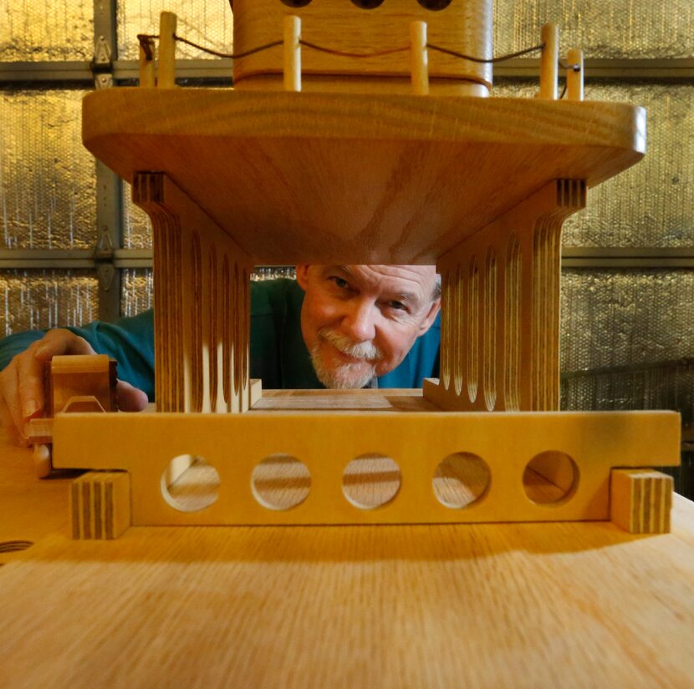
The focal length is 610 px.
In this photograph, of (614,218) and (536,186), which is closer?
(536,186)

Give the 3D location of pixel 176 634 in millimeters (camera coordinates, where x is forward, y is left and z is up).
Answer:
(287, 80, -136)

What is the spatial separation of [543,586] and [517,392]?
33 cm

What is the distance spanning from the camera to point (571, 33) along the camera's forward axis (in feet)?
8.36

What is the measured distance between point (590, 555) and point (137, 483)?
31 cm

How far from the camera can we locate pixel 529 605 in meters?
0.32

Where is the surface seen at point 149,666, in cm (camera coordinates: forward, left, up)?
(26, 8, -14)

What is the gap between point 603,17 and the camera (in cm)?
254

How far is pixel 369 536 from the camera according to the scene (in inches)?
16.6

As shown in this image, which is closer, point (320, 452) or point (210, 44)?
point (320, 452)

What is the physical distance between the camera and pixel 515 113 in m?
0.41

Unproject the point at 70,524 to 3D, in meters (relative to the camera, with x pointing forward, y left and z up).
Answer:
(0.44, 0.20, -0.13)

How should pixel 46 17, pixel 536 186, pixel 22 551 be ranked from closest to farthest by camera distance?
1. pixel 22 551
2. pixel 536 186
3. pixel 46 17

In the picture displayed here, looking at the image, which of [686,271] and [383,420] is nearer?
[383,420]

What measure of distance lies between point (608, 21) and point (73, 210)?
236 cm

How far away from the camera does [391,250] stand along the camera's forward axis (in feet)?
3.17

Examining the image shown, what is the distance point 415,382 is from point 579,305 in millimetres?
853

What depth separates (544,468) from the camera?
0.56 meters

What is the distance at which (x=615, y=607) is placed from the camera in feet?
1.03

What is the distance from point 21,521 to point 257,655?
31 cm

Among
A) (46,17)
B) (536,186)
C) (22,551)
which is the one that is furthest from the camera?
(46,17)

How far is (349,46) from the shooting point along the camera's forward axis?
0.54 m

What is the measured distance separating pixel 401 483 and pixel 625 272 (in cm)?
248
